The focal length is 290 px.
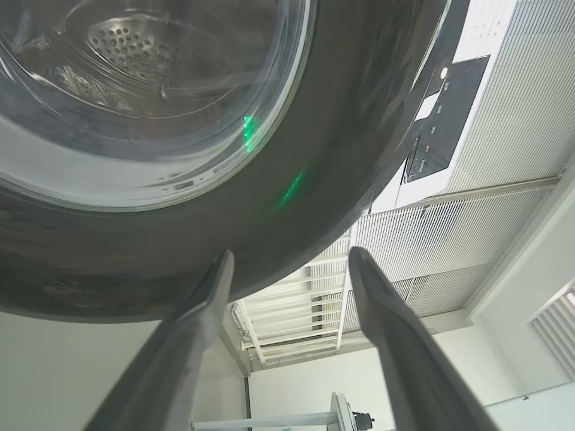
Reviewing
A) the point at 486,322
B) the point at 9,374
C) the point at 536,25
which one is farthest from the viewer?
the point at 486,322

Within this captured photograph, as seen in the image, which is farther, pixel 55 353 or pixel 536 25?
pixel 536 25

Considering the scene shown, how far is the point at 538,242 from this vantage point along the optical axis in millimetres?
2180

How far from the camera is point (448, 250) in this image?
2363 millimetres

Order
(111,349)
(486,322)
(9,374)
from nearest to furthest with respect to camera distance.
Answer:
(9,374), (111,349), (486,322)

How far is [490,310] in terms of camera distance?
2.75 meters

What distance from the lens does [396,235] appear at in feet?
7.07

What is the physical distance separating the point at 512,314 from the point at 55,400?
3.22 meters

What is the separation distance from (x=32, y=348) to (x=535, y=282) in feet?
10.04

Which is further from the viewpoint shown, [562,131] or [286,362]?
[286,362]

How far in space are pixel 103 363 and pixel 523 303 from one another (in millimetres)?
3019

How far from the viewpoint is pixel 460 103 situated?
0.36 metres

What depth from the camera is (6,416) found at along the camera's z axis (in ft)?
1.71

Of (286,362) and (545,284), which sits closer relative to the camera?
(545,284)

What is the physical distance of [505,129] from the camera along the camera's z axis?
5.494 ft

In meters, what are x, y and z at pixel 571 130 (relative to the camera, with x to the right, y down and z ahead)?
(1.754, -0.530, 1.738)

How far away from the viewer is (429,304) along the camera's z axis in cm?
291.7

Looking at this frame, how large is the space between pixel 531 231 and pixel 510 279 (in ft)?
1.71

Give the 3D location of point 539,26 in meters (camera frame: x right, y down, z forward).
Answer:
(1.183, -0.893, 1.332)

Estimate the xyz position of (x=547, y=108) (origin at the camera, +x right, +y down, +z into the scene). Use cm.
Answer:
(148.1, -61.6, 161.5)

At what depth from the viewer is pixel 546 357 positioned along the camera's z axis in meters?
2.23

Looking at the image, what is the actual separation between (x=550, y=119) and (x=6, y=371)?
254.4 cm

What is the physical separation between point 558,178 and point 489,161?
0.65 m
